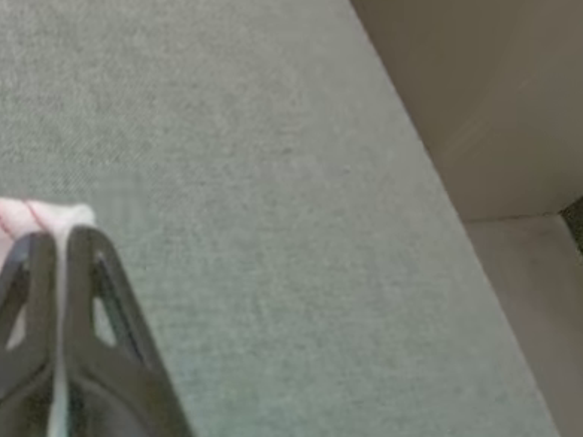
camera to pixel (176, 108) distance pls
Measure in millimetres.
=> 218
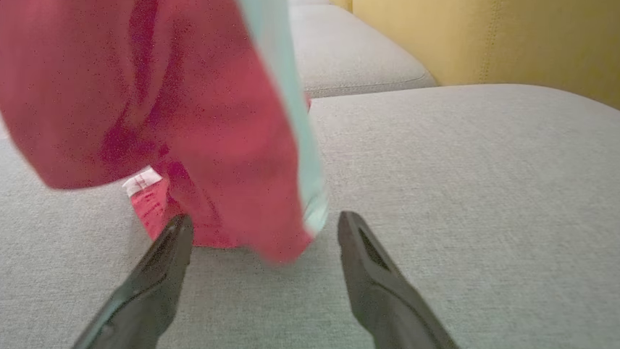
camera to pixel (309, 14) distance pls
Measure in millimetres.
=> 1231
